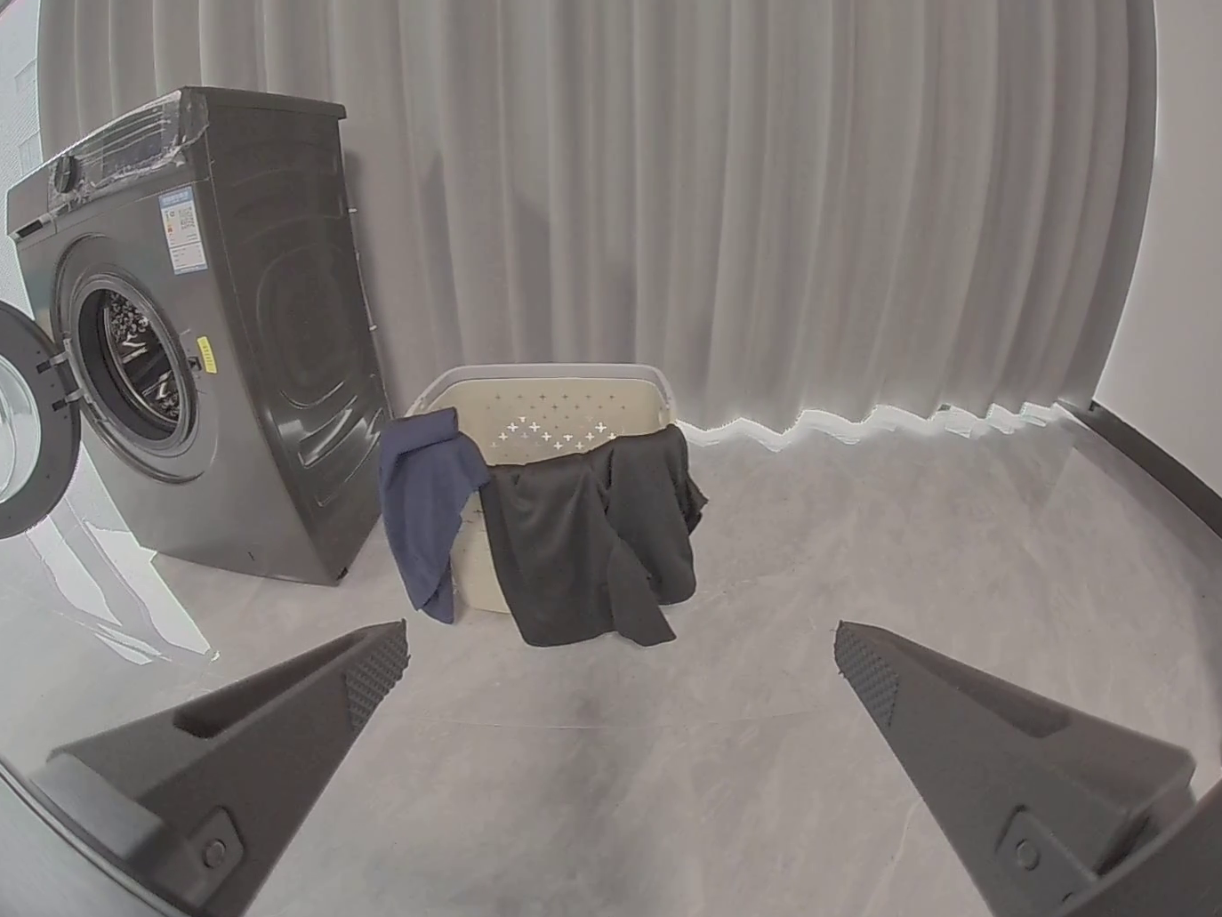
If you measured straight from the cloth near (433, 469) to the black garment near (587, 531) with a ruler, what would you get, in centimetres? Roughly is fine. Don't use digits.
Twenty centimetres

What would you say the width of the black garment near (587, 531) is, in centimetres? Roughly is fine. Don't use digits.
Twenty-eight centimetres

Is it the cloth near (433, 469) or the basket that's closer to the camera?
The cloth

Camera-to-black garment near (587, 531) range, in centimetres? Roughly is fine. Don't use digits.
Fifty-seven centimetres

